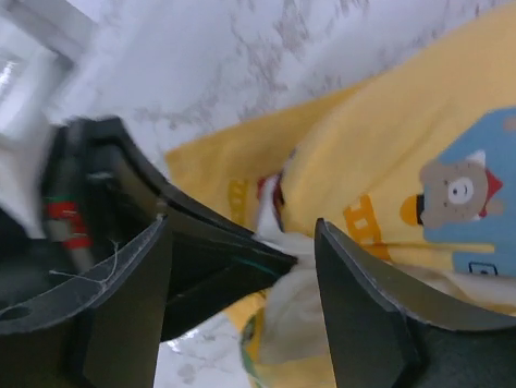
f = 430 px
Input: If I wanted my jaws lined up with the pillowcase @ (446, 129), how far would I slide sideways? No need to be exact. Answer in a sentence.
Output: Laterally, the pillowcase @ (446, 129) lies away from the gripper tips by 9 cm to the right.
Input: Give the along-axis distance from the fingertip plane to the pillowcase @ (446, 129). No need to be exact. Answer in a sentence.
Output: The approach-axis offset between the TCP and the pillowcase @ (446, 129) is 6 cm.
